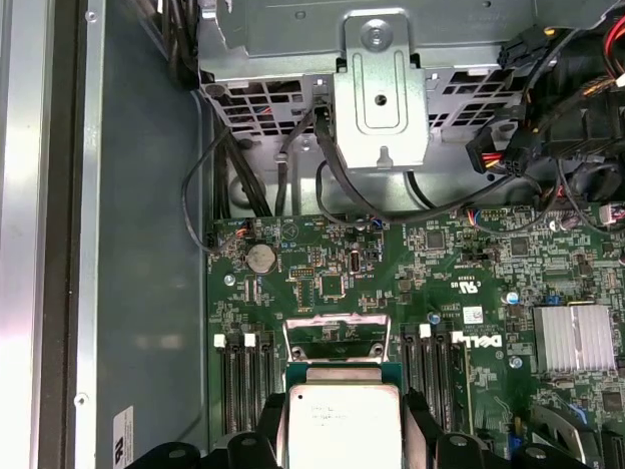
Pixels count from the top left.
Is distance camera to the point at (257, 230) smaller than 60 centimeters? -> yes
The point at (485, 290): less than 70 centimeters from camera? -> yes
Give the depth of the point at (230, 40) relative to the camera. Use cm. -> In camera coordinates, the point at (230, 40) has a depth of 18.0 centimeters.
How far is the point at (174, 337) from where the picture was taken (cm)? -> The camera's distance to the point at (174, 337) comes out to 22.8 centimeters.
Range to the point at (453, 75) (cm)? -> From where the picture was taken, the point at (453, 75) is about 22.0 centimeters away.
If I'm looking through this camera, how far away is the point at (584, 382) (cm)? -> Along the camera's viewing axis, the point at (584, 382) is 26.4 centimeters out.
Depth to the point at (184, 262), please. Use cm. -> The camera is separated from the point at (184, 262) by 25.1 centimeters.
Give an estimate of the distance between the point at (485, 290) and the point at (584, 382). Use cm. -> The distance separating the point at (485, 290) and the point at (584, 382) is roughly 8.9 centimeters.
